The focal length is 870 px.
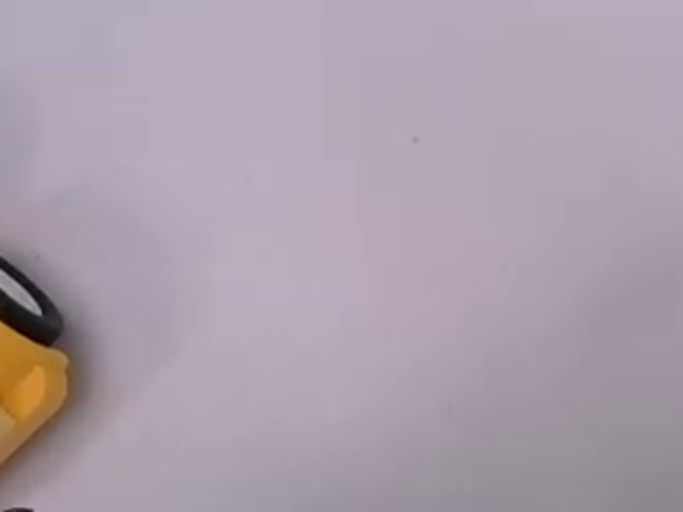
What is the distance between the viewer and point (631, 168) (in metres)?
0.181

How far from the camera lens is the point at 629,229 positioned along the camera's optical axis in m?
0.179

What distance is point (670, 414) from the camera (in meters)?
0.170

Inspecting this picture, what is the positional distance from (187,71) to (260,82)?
17mm

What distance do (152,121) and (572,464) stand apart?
0.386 ft

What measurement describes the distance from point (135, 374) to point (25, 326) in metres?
0.026

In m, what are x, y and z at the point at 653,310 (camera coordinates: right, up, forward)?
(0.066, -0.012, 0.175)

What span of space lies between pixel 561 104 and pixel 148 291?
3.87 inches

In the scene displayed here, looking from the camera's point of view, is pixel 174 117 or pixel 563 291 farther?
pixel 174 117

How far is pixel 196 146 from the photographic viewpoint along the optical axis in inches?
7.74

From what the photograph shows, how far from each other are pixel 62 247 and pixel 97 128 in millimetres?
28

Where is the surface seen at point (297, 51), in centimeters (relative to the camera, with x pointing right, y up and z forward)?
(-1.0, 4.6, 19.8)

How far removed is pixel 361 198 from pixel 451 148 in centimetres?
2.3

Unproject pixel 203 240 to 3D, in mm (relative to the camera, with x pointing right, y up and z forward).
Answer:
(-29, 3, 192)

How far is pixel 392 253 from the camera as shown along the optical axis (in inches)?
7.30

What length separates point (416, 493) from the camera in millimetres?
175

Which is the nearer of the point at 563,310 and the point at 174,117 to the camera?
the point at 563,310

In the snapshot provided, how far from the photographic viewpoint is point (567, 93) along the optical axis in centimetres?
18.7

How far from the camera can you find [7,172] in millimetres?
202

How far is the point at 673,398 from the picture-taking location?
171mm
